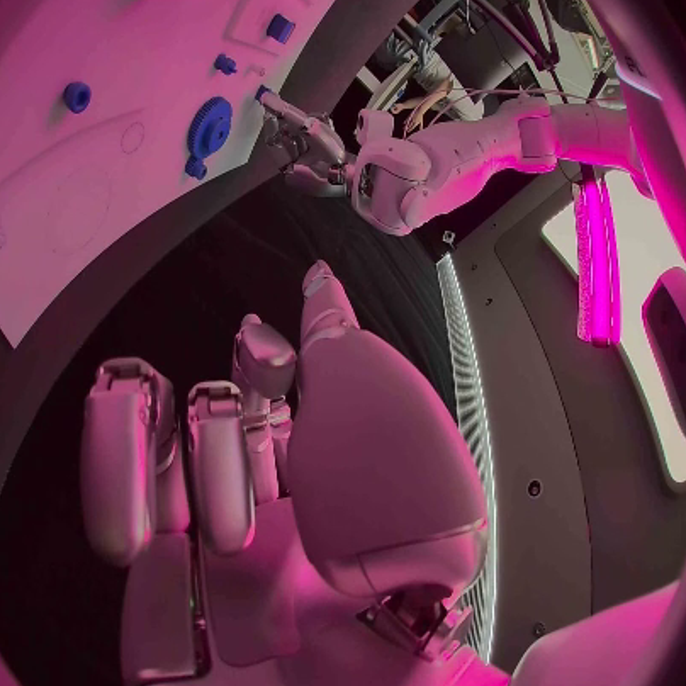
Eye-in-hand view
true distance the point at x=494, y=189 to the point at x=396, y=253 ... 1.78 m
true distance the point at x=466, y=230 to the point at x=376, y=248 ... 1.72 m
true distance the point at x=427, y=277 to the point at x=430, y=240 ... 0.56 m
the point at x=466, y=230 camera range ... 2.54 m
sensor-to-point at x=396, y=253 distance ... 1.88 m
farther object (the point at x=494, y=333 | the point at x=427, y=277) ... the point at x=427, y=277
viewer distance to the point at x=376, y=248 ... 1.59 m
